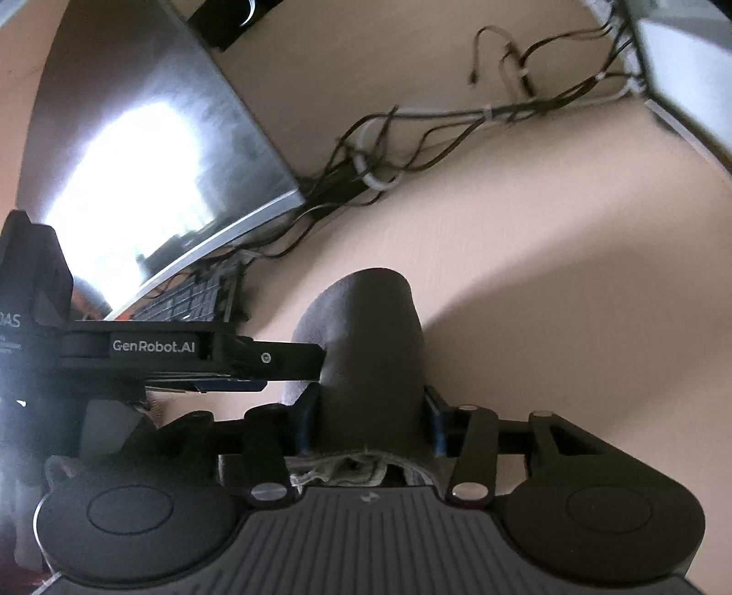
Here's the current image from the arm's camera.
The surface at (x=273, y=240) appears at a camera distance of 19.5 in.
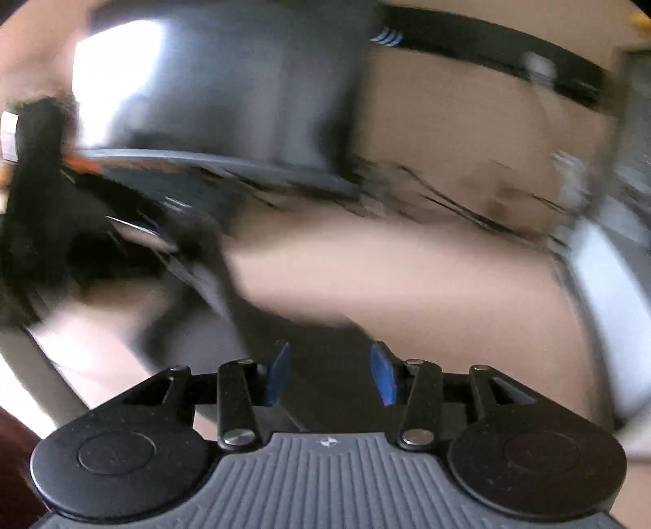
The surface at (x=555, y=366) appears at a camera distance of 10.5 in.
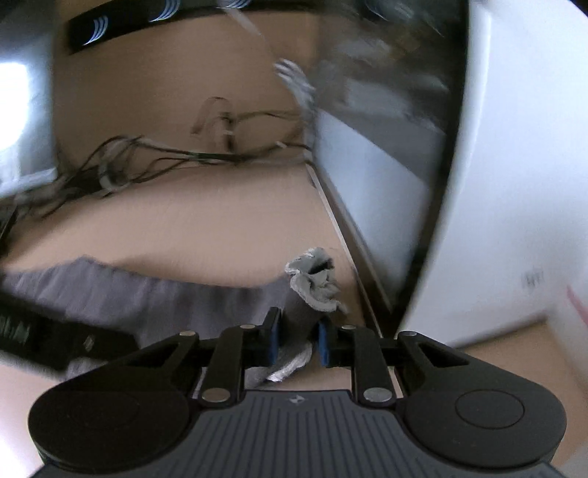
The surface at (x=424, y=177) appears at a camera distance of 5.3 in.
